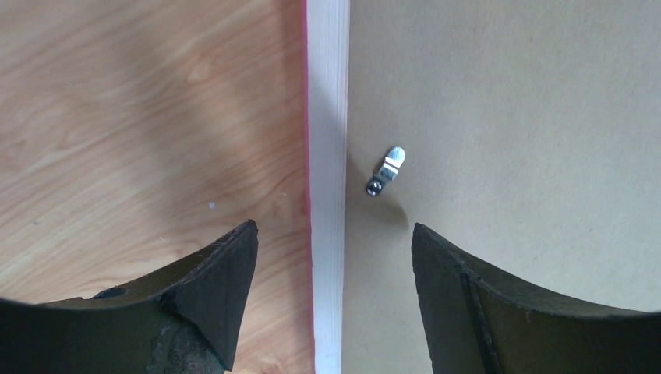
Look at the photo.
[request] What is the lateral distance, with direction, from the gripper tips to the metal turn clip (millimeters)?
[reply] right 25
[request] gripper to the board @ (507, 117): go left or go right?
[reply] right
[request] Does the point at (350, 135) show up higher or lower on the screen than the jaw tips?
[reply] higher
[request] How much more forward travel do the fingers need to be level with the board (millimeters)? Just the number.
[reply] 42
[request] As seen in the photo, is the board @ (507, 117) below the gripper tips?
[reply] no
